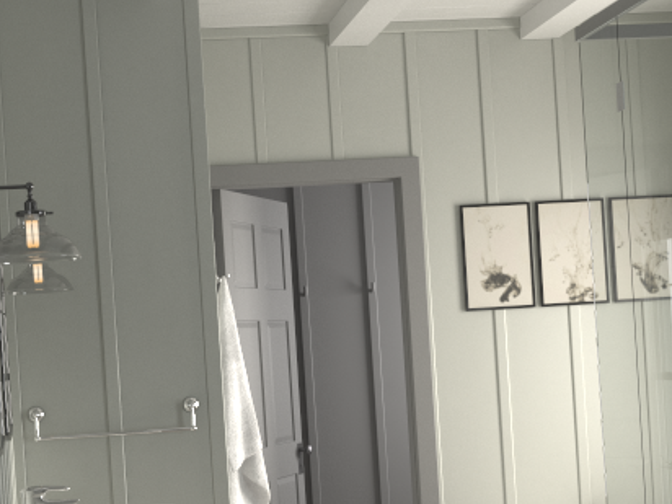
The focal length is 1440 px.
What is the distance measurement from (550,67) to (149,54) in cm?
211

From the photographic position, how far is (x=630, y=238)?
173 inches

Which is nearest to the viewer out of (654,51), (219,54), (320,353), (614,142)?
(654,51)

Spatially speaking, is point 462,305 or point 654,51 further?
point 462,305

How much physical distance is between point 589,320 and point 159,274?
2.22 m

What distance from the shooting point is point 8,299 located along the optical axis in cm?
495

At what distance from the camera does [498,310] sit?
6.36 m

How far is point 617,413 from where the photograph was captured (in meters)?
4.53

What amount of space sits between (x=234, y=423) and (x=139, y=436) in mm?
348

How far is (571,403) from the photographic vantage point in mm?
6403

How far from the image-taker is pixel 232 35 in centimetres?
622

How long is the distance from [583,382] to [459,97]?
1.36 meters

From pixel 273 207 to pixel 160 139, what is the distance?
1.73 meters

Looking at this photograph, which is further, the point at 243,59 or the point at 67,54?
the point at 243,59

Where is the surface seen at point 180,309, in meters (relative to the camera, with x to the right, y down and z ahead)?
(-0.55, 0.20, 5.08)

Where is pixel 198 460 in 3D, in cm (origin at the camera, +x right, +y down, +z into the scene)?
(-49, 74, 504)

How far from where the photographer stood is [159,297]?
5064mm

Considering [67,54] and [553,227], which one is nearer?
[67,54]

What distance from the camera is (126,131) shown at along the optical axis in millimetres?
5089

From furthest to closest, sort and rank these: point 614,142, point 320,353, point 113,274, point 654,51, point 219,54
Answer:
point 320,353 > point 219,54 > point 113,274 > point 614,142 > point 654,51

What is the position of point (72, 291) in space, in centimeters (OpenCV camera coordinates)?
(-92, 14, 501)

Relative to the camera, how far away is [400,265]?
635cm

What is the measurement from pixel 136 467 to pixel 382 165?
194 centimetres
